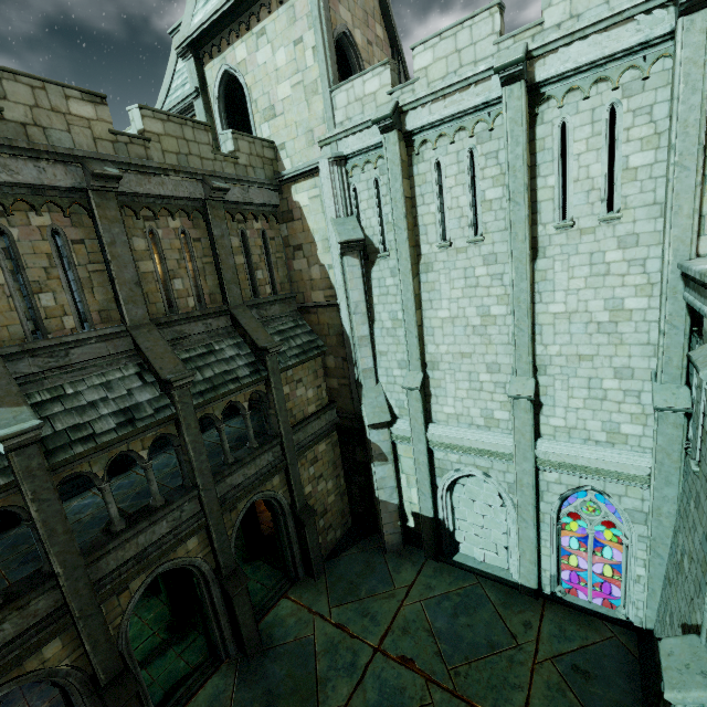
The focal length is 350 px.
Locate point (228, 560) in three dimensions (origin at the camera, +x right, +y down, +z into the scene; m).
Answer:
(-3.74, 6.17, 10.53)

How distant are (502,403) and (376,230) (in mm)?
7055

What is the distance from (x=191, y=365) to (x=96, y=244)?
3.83 meters

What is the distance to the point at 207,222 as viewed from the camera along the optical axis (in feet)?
37.1

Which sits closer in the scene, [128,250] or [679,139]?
[679,139]

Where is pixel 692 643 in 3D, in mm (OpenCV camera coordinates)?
(4782, 4095, 4992)

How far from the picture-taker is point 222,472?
34.4ft

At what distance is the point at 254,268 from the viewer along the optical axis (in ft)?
42.7

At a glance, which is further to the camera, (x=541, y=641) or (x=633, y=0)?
(x=541, y=641)

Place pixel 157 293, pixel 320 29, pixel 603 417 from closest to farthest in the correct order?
1. pixel 603 417
2. pixel 157 293
3. pixel 320 29

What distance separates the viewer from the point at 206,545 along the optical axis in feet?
33.6

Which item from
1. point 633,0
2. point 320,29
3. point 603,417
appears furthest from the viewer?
point 320,29

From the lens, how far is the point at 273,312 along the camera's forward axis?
13.7 metres

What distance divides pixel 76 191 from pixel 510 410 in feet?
42.7

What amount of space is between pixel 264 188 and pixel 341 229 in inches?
141

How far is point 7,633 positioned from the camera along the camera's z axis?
6.80 metres

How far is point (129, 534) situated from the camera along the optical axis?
8.41m

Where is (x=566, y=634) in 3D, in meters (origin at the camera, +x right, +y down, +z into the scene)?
(6.26, 8.28, 10.41)

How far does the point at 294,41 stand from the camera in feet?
38.7

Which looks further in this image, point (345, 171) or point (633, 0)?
point (345, 171)

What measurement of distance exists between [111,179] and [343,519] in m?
14.4

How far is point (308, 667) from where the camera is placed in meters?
10.5

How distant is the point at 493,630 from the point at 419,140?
1501cm
